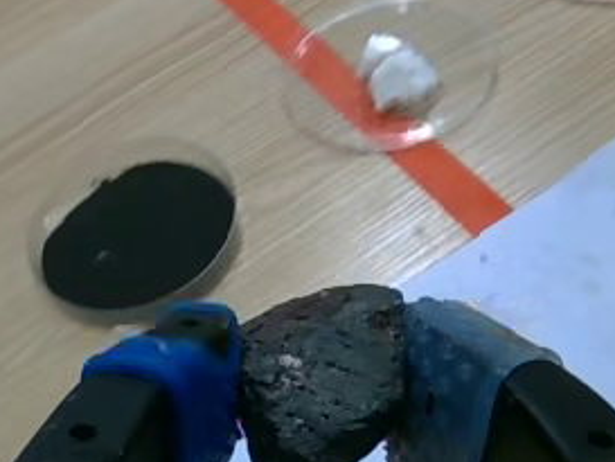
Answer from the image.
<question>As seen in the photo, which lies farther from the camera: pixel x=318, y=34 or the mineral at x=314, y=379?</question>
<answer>Pixel x=318, y=34.</answer>
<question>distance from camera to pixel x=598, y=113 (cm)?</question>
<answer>Roughly 37.0 cm.</answer>
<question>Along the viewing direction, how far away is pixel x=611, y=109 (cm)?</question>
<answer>37.0 cm from the camera.</answer>
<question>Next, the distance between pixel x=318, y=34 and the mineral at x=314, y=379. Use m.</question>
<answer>They're about 0.326 m apart.</answer>
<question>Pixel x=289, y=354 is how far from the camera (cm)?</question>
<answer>Around 11.9 cm.</answer>
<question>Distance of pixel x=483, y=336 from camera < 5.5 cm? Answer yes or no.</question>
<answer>No.</answer>
